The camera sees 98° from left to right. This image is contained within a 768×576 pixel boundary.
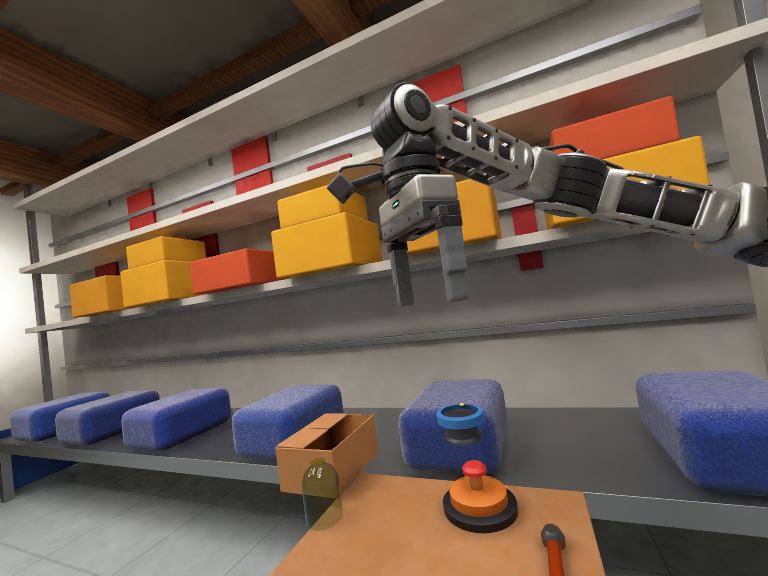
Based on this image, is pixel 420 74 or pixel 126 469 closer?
pixel 420 74

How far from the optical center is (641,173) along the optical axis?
1.568 feet

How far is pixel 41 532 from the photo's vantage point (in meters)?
2.136

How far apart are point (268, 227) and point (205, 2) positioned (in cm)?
146.5

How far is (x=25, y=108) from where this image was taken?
2.896 meters

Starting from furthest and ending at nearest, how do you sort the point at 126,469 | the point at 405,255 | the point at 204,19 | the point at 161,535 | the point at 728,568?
the point at 126,469 → the point at 204,19 → the point at 161,535 → the point at 728,568 → the point at 405,255

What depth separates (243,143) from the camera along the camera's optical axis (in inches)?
106.81

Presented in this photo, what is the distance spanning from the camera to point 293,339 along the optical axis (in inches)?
101.01

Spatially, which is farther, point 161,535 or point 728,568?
point 161,535

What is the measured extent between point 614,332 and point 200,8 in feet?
10.503

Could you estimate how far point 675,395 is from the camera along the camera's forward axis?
1.113 m

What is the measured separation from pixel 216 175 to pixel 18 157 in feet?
7.360

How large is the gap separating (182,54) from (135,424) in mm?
2636

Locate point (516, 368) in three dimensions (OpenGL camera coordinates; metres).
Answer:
(0.767, -0.466, -1.946)

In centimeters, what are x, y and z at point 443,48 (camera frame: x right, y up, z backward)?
(34.7, 139.8, -196.4)

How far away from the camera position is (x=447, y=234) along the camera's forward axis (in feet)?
1.074

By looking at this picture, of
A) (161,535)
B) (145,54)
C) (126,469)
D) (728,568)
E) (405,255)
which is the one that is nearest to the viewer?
(405,255)

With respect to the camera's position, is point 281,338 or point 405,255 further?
point 281,338

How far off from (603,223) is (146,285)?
280.1 cm

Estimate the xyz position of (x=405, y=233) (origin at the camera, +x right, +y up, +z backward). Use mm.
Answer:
(25, 64, -394)

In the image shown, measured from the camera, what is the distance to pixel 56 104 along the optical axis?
2.379 m

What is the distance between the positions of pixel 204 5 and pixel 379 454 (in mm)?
2908

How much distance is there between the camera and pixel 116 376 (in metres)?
3.451
